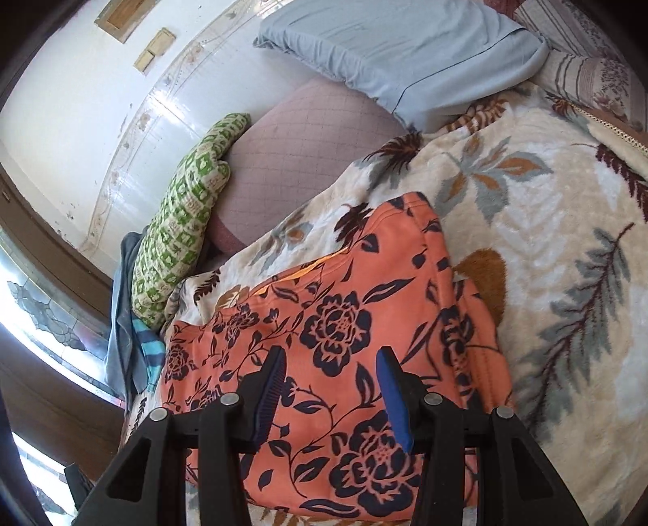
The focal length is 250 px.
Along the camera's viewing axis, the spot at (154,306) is 22.1 inches out.
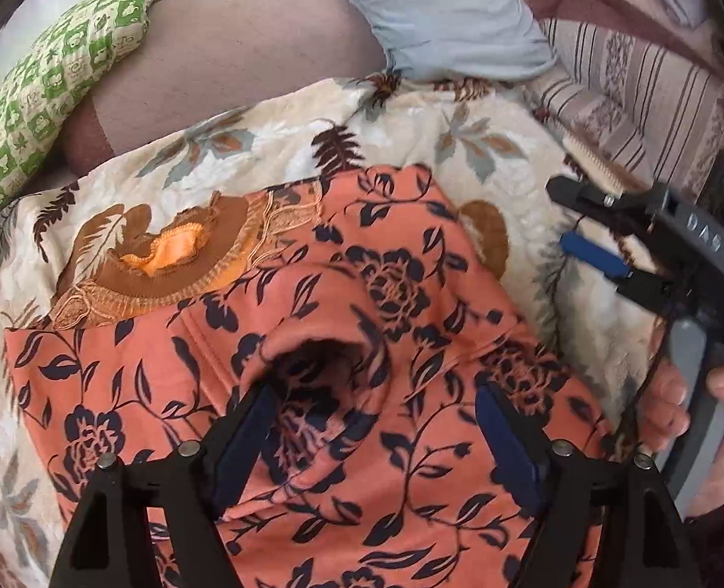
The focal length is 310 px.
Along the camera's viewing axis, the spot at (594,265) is 7.2 inches out.
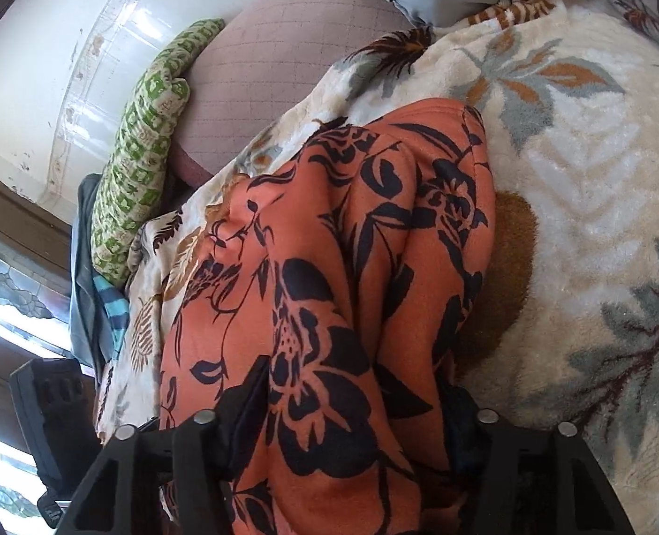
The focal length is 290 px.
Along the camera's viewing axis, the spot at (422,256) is 3.7 inches out.
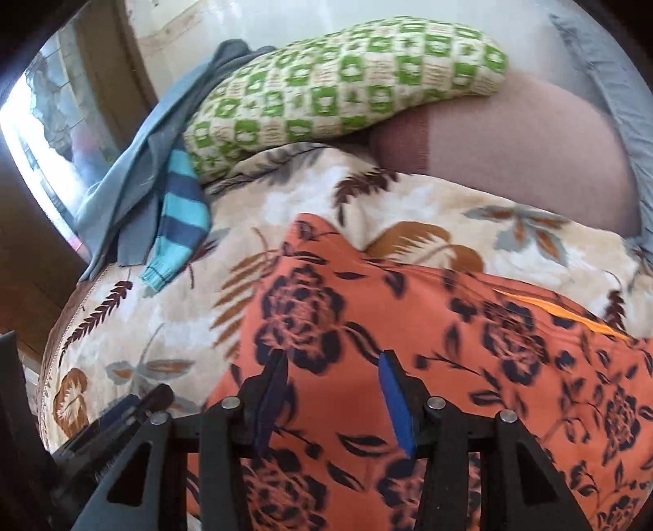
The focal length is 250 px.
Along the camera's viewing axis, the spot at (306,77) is 9.8 inches out.
